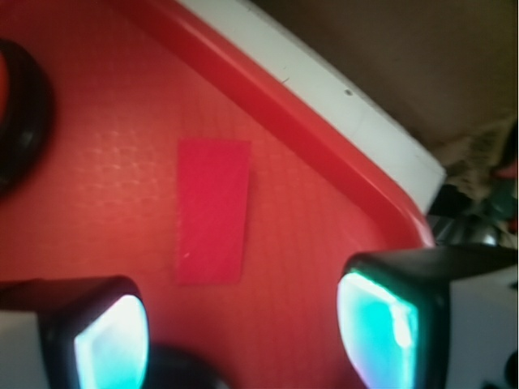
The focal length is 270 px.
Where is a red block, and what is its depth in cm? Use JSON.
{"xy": [212, 211], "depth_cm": 12.3}
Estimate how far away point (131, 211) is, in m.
0.12
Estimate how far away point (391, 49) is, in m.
0.13
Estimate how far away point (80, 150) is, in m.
0.12
